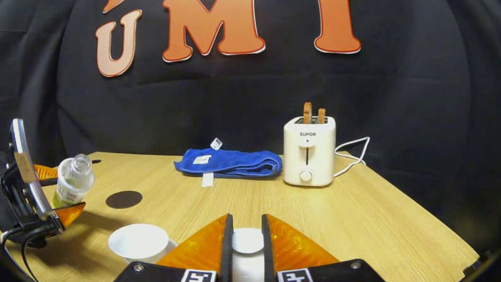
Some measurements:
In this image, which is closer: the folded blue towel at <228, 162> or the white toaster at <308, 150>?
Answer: white toaster
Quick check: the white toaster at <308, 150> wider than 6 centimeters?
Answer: Yes
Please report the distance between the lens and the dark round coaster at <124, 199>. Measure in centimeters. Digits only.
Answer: 39.4
